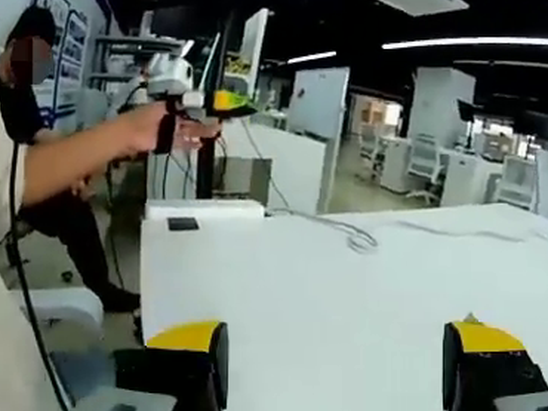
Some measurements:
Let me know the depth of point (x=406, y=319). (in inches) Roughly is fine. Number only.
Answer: 12
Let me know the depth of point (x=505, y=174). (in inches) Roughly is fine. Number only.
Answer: 107
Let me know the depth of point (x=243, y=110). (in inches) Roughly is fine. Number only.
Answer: 18
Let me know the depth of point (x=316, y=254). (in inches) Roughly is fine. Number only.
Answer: 18
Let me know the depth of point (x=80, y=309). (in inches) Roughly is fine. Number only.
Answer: 15
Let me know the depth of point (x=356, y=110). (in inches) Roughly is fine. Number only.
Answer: 214
